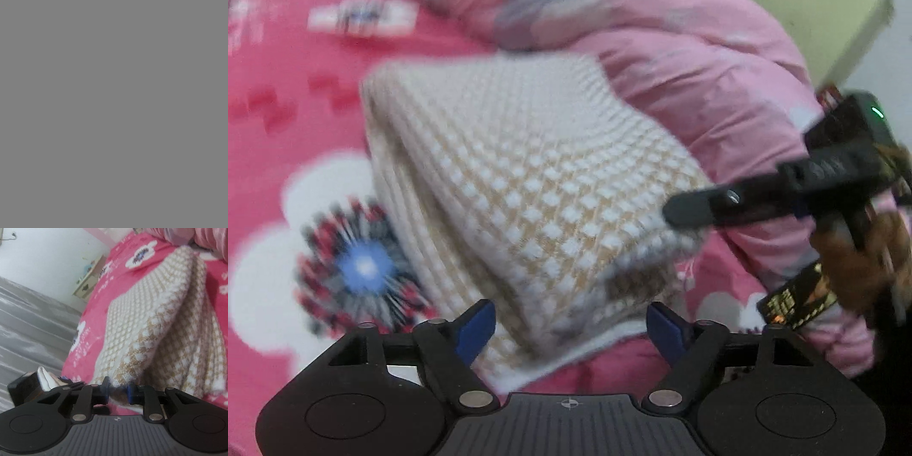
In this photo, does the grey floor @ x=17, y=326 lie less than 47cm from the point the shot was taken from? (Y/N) N
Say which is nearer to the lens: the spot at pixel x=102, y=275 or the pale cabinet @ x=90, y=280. spot at pixel x=102, y=275
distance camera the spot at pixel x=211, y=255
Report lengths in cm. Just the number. 21.8
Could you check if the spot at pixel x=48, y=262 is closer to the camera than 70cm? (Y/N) N
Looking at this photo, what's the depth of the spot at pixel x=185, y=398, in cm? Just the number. 6.8
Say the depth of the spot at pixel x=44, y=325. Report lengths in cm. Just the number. 135.0
